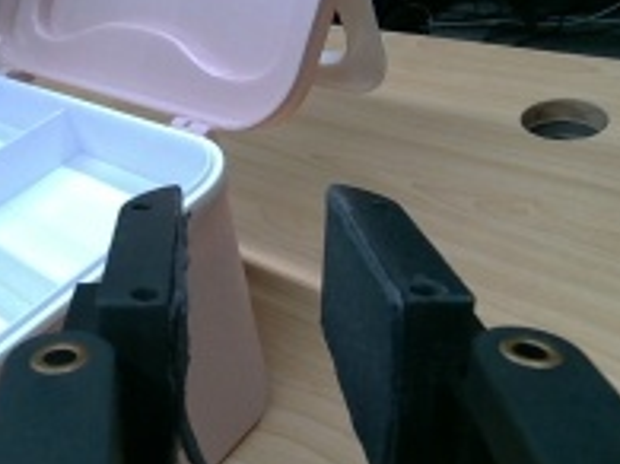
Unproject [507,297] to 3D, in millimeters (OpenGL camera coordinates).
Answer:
(92, -31, -352)

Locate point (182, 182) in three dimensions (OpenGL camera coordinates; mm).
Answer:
(-49, 19, -261)

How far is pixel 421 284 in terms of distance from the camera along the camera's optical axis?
7.9 centimetres

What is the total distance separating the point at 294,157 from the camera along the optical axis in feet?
1.538

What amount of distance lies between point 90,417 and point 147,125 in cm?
22.0

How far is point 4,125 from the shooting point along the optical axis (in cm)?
33.2

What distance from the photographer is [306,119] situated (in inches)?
19.91

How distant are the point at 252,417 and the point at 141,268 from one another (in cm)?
23.5

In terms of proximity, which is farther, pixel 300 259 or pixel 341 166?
pixel 341 166

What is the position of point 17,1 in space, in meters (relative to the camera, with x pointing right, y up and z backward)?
(-0.169, 0.134, -0.374)

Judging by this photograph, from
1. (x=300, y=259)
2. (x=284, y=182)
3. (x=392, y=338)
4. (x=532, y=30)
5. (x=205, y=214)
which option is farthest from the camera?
(x=532, y=30)

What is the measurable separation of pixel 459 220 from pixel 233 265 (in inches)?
7.06

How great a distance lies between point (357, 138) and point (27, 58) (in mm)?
222

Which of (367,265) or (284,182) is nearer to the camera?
(367,265)

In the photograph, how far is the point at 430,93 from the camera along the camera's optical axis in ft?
1.674

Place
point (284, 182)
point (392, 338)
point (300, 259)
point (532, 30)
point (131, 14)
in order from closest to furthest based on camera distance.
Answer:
point (392, 338), point (131, 14), point (300, 259), point (284, 182), point (532, 30)

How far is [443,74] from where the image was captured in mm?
530

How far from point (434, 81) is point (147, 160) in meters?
0.304

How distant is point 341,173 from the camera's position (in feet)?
1.471

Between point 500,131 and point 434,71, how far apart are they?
0.098 metres

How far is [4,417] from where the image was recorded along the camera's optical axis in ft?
0.191

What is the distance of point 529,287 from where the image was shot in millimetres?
354

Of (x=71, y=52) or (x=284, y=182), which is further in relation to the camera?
(x=284, y=182)
